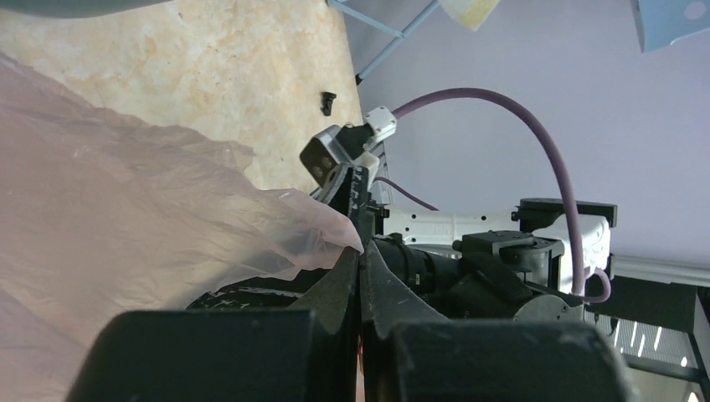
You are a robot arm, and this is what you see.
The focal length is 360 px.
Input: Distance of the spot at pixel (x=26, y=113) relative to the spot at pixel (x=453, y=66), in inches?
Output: That's roughly 26.1 inches.
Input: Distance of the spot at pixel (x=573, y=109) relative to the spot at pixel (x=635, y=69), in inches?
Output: That's roughly 4.2 inches.
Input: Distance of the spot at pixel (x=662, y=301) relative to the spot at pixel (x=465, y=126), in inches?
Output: That's roughly 23.3 inches.
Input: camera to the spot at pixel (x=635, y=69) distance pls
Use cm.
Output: Roughly 59.7 centimeters from the viewpoint.
